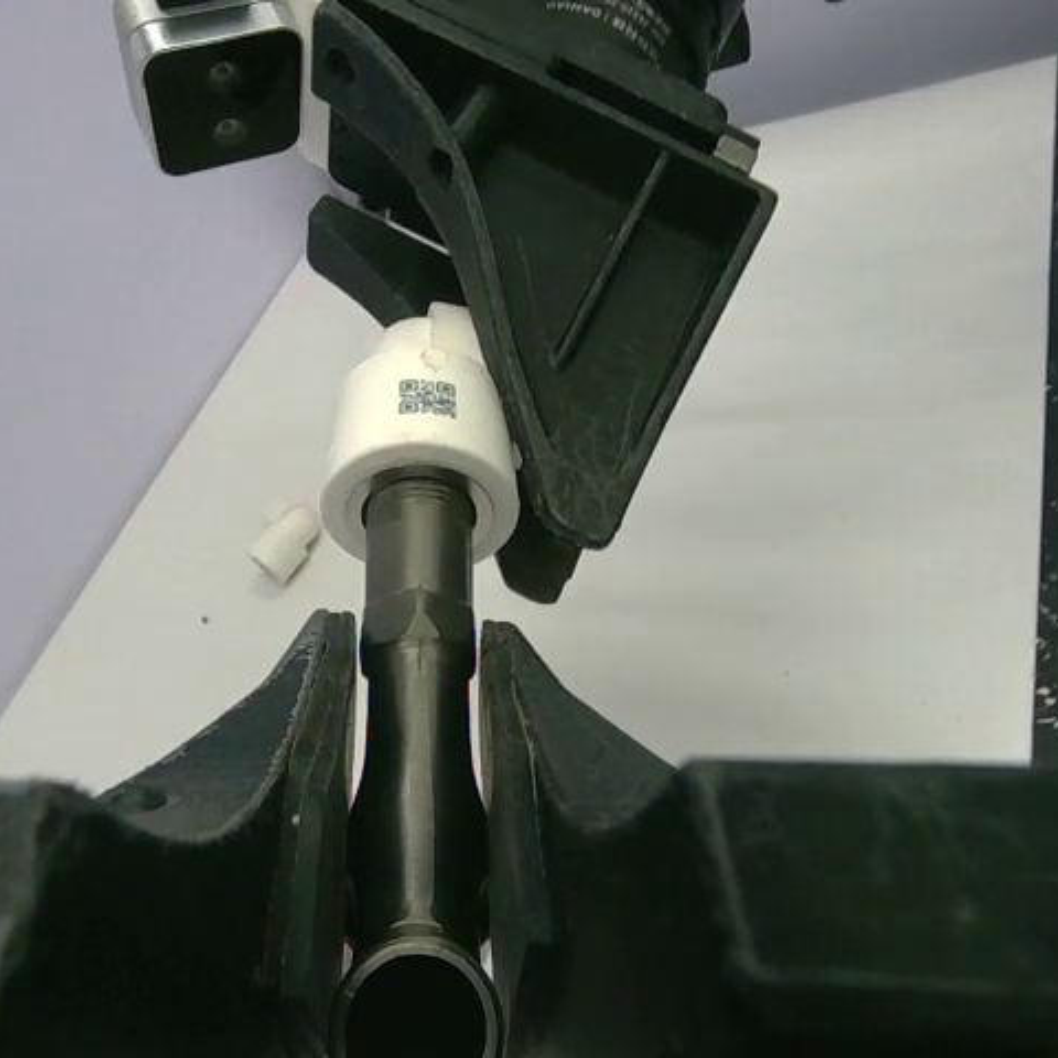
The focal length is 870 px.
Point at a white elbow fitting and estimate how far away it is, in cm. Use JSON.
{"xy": [419, 406], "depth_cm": 15.7}
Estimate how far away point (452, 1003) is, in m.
0.104
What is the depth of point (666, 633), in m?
0.463
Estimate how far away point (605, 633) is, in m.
0.481
